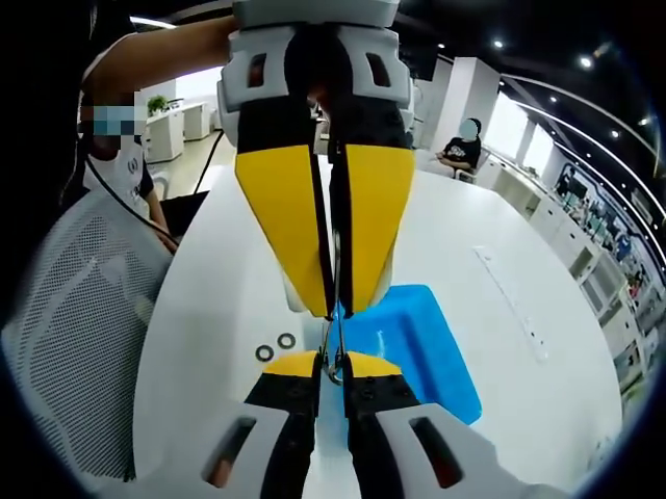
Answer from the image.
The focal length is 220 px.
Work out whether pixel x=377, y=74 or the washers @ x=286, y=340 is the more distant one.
The washers @ x=286, y=340.

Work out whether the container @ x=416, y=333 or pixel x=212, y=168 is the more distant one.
Pixel x=212, y=168.

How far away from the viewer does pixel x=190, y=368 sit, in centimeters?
16.8 cm.

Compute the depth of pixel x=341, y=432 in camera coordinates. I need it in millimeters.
154 mm.

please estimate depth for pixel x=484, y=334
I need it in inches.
10.2 in.

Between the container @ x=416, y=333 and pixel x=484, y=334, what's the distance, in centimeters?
12.8 cm.

